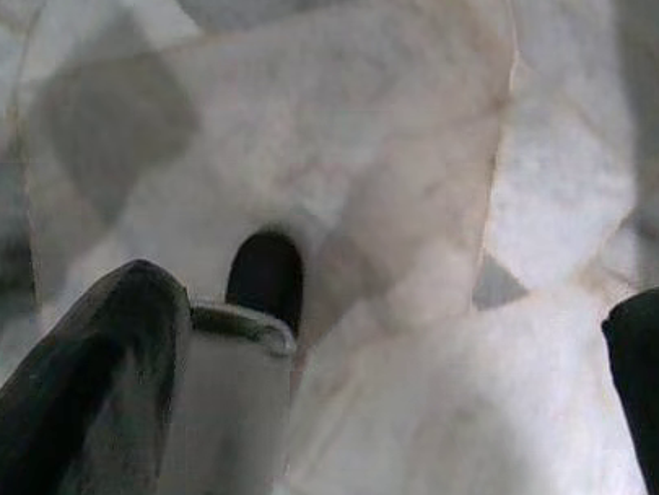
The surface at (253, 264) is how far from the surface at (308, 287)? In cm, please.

About 6.3 cm.

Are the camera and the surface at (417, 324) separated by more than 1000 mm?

No.

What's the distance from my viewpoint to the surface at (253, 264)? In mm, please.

About 573 mm.

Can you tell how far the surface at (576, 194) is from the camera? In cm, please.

About 62.1 cm.

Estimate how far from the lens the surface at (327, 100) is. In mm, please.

About 613 mm.

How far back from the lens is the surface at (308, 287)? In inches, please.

About 24.0 in.

